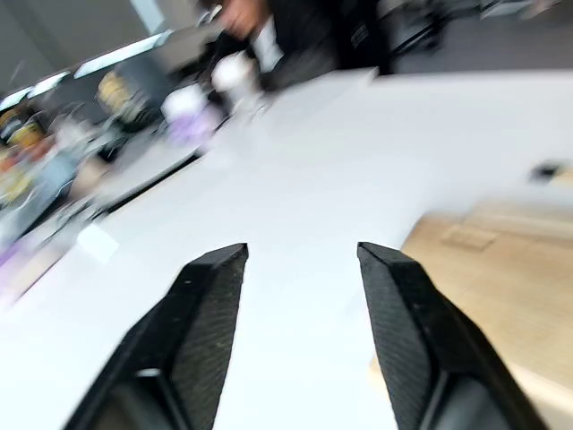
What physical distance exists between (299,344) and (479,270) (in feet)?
0.548

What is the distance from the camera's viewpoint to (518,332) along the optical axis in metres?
0.183

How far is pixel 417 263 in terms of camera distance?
74 mm

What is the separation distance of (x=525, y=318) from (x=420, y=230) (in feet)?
0.372

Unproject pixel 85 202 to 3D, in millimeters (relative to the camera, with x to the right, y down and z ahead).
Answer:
(-502, -70, 655)

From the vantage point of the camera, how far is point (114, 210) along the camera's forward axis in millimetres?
583

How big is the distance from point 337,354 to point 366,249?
0.563ft

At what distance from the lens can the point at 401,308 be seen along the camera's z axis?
0.064 m

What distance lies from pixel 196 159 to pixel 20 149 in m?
0.597

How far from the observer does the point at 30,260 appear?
445 mm

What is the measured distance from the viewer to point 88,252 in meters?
0.485

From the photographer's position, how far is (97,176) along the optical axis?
0.727 m

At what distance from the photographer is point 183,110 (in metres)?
0.789

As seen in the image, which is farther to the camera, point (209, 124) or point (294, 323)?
point (209, 124)

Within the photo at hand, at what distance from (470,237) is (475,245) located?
0.011 meters

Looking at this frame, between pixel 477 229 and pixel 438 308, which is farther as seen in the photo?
pixel 477 229

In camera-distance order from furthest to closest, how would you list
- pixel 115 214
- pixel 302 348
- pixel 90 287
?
pixel 115 214
pixel 90 287
pixel 302 348

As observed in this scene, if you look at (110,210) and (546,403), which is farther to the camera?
(110,210)

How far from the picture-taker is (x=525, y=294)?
0.200 meters

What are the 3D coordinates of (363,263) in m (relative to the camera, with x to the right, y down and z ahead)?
(0.025, 0.012, 0.098)

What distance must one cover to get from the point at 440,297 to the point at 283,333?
22.0 cm

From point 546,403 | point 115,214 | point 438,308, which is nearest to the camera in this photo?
point 438,308

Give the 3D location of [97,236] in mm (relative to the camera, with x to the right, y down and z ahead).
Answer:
(-376, 10, 520)
